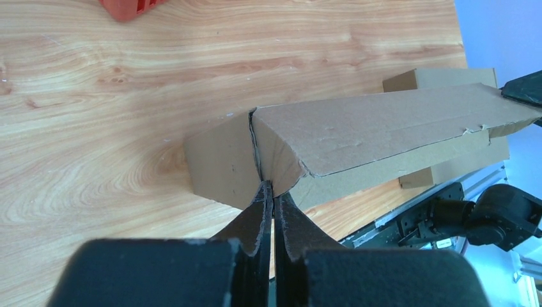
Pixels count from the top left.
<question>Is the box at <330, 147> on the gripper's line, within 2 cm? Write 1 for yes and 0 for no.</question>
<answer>0</answer>
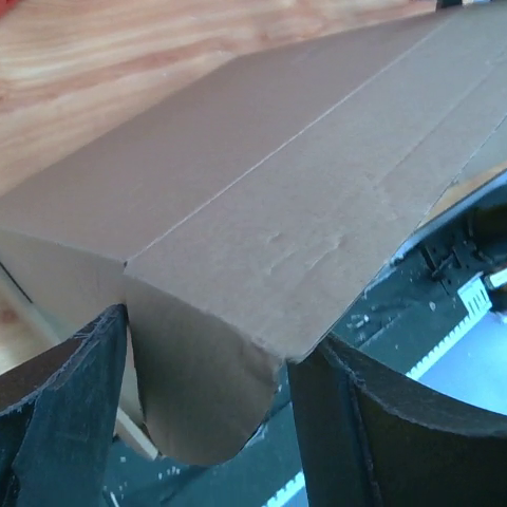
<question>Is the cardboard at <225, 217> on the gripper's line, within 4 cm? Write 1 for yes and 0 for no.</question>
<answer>1</answer>
